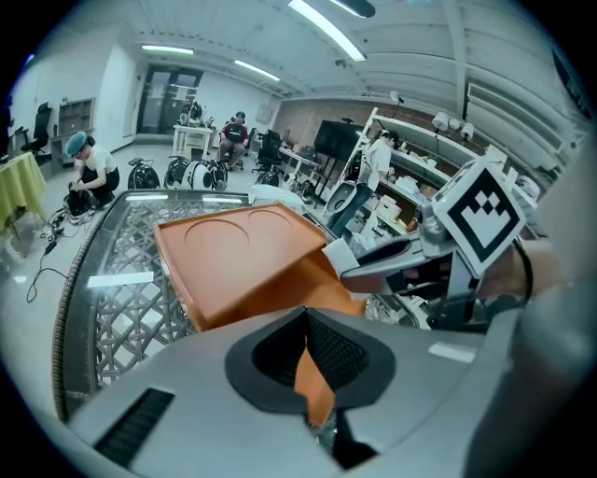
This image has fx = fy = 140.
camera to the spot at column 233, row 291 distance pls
Maybe 12.1 centimetres.
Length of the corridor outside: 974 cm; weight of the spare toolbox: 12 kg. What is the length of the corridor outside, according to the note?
The corridor outside is 974 cm long.
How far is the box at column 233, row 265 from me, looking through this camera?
Looks like 14.5 centimetres.
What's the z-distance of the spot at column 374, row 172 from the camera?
I'd say 137.6 centimetres.
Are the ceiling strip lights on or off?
They are on.
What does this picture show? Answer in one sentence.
A fisheye view from a gripper shows an orange-brown container with its lid askew on a glass-topped table, in a workshop-like room with several people in the background.
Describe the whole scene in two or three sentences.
In the foreground, grey gripper parts with black jaws reach towards an orange-brown container on a glass-topped table with a lattice pattern, and another gripper with a black-and-white square marker is on the right. Behind the table, one person crouches on the left, another sits further back and a third stands near white shelves. The room has a pale ceiling with strip lights, and backpacks and chairs are spread around it.
